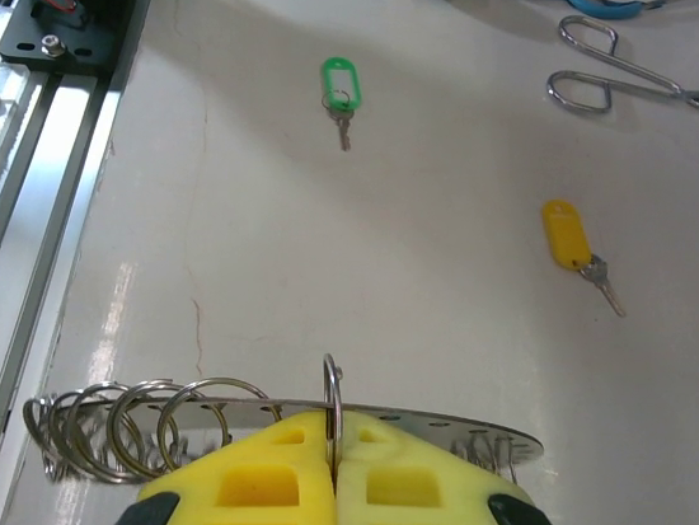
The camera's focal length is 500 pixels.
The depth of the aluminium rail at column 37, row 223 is 0.26 metres.
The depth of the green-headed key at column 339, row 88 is 0.33 metres.
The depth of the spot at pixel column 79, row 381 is 0.23 metres.
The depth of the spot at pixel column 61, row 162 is 0.28 metres.
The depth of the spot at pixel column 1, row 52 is 0.30 metres.
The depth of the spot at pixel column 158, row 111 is 0.30 metres.
